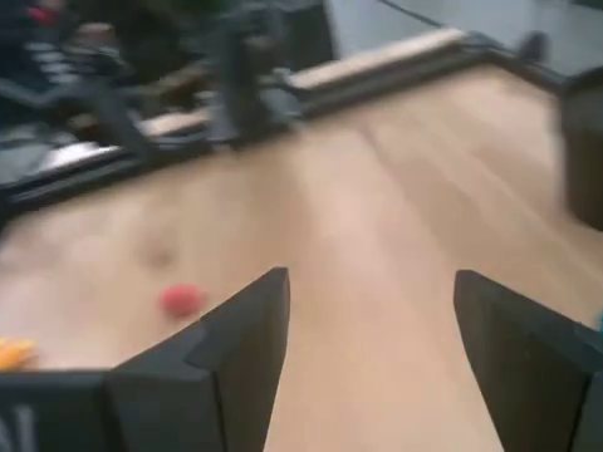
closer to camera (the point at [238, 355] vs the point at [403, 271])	The point at [238, 355]
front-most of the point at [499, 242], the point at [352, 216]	The point at [499, 242]
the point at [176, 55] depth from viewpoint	35 centimetres
